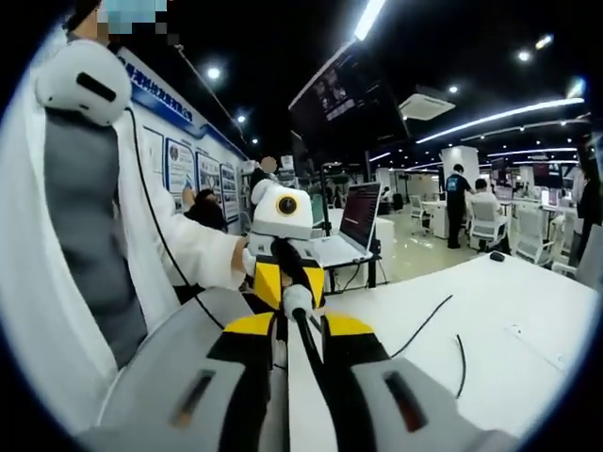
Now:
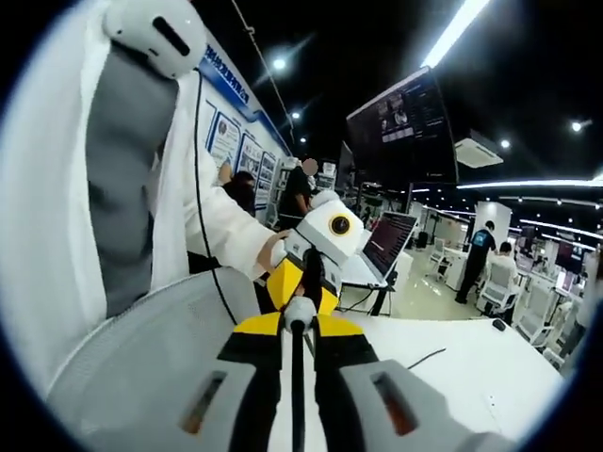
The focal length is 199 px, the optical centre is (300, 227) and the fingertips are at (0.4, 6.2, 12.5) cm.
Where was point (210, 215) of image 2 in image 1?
[177, 242]
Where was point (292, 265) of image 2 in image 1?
[265, 264]
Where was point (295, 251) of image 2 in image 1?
[262, 251]
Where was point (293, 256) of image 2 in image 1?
[262, 256]
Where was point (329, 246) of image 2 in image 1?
[288, 228]
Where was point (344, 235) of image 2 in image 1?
[295, 213]
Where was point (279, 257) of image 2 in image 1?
[251, 264]
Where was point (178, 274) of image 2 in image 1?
[168, 310]
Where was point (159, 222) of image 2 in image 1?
[135, 265]
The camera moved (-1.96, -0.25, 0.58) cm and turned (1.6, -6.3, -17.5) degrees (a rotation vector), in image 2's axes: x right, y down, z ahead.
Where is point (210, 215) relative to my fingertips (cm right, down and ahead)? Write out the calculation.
Match in image 1: (177, 242)
Lens distortion: too large to triangulate
Depth ≈ 32.0 cm
Right of the camera ≈ -15.5 cm
Down from the camera ≈ -2.1 cm
From the fingertips = (right, down, depth) − fingertips = (-15.5, -2.1, 32.0) − (0.4, 6.2, 12.5) = (-15.9, -8.3, 19.5) cm
Between the fingers? no
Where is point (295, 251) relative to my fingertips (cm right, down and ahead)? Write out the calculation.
Match in image 1: (262, 251)
Lens distortion: small
Without the rotation = (262, 251) rotated by (-1.6, 6.3, 17.5) degrees = (278, 247)
Parallax in x = 278 − 295 = -17 px
Pixels from centre = 278 − 300 = -22 px
Depth = (focal length × move right − pixels from centre × move ahead) / parallax = (199 × (-1.96) − (-22) × 0.58) / (-17) = (-390.04 − (-12.76)) / (-17) = -377.28 / (-17) = 22.2 cm
Right of the camera = (x − centre x) × depth / focal length = (295 − 300) × 22.2 / 199 = -0.6 cm
Down from the camera = (y − centre y) × depth / focal length = (251 − 227) × 22.2 / 199 = 2.7 cm
From the fingertips = (right, down, depth) − fingertips = (-0.6, 2.7, 22.2) − (0.4, 6.2, 12.5) = (-1.0, -3.5, 9.7) cm
Between the fingers? no
